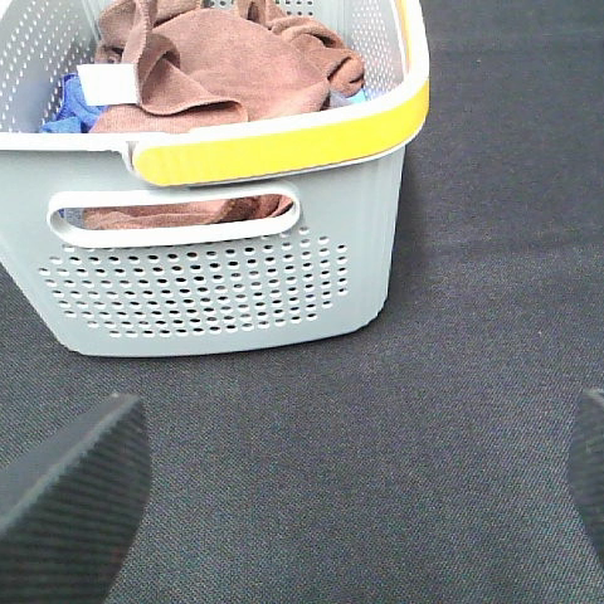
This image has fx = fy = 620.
How far should the hand move laterally to line up with the blue cloth @ (71, 110) (millimetres)? Use signs: + is right.
-211
Robot, how far forward along the gripper's pointing direction is the towel @ (215, 63) from your fingertips (millimetres)?
430
How far in front of the end effector tip, along its axis, is the basket @ (210, 283) (millimetres)?
228
Would moving the gripper 200 mm in its pointing direction leave it still before the blue cloth @ (71, 110)? True or false?
True.
